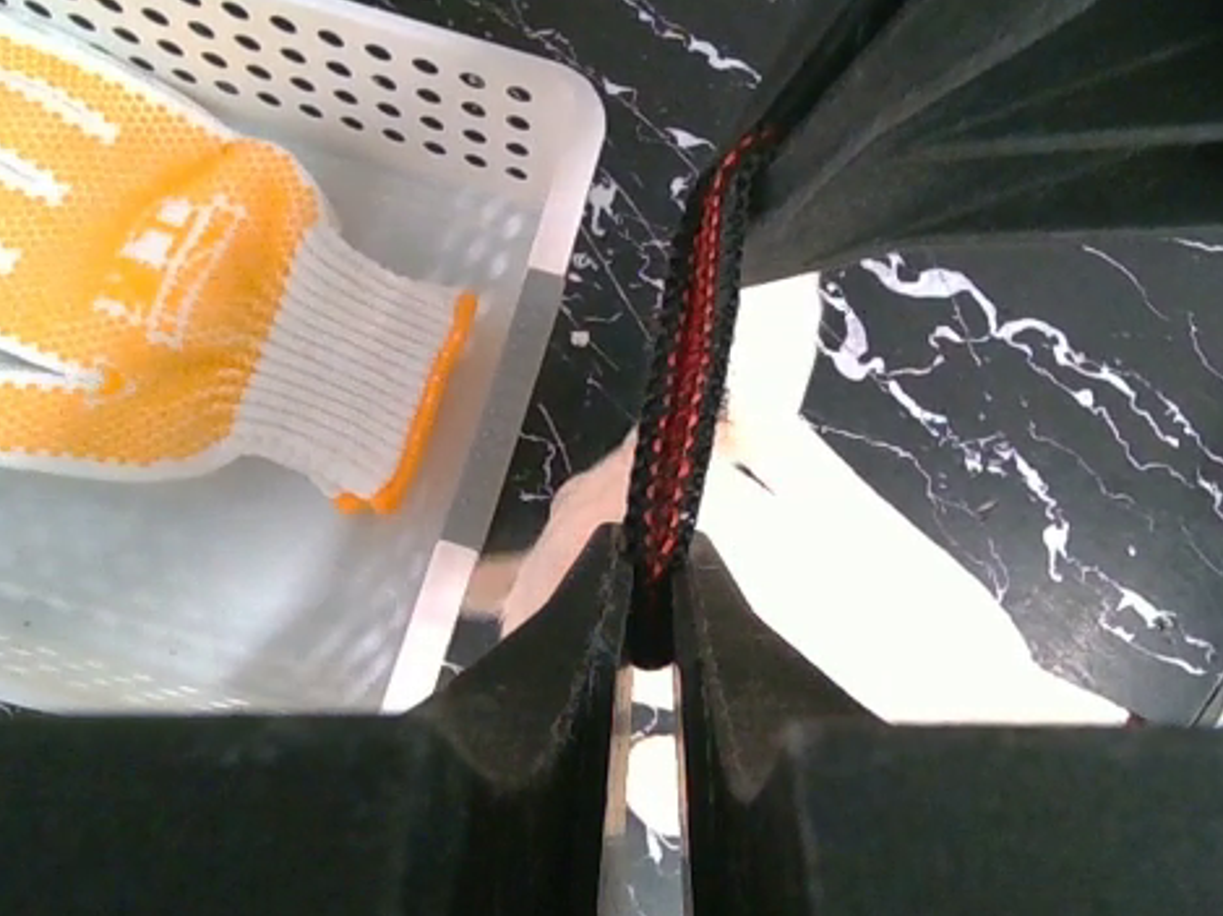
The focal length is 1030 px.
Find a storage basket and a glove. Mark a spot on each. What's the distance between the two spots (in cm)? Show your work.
Storage basket: at (222, 591), depth: about 33.2 cm
Glove: at (79, 225), depth: about 34.0 cm
Gap in the image plane: about 13.2 cm
Depth gap = 34.0 - 33.2 = 0.8 cm
Distance = sqrt(gap in the image plane^2 + depth gap^2) = sqrt(13.2^2 + 0.8^2) = 13.2 cm
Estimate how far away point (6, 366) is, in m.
0.327
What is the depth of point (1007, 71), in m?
0.123
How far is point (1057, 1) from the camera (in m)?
0.100
